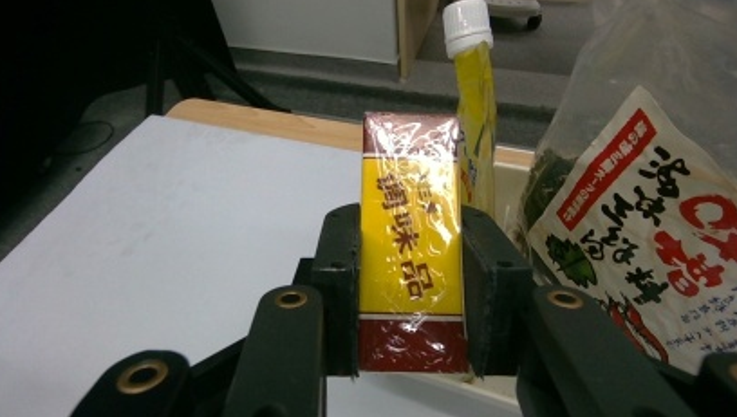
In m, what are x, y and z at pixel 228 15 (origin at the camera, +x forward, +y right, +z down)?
(1.521, -0.544, -0.752)

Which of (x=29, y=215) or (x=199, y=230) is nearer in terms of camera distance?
(x=199, y=230)

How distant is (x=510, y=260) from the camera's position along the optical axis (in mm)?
78

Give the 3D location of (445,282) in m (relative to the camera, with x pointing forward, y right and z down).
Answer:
(0.092, 0.018, 0.017)

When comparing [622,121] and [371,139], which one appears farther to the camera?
[622,121]

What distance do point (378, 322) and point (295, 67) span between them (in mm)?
1654

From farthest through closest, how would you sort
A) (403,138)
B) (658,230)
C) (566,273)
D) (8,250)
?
(8,250), (566,273), (658,230), (403,138)

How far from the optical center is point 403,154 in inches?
4.00

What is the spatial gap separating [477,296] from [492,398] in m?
0.18

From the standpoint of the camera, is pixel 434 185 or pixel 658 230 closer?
pixel 434 185

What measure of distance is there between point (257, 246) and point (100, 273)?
14.9 centimetres

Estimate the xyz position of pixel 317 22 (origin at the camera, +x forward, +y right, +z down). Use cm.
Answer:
(143.7, -18.8, -68.2)

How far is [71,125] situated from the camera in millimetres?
1372

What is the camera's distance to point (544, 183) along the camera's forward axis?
0.22 metres

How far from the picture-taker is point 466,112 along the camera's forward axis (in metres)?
0.17

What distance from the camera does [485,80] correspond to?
16.7 centimetres

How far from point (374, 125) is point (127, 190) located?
416 millimetres

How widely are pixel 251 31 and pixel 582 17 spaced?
1.38m

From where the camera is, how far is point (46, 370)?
12.25 inches

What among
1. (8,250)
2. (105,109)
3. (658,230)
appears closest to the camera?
(658,230)

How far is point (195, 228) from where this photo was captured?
1.266ft

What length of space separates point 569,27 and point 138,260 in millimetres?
1819

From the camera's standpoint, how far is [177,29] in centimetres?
128.6
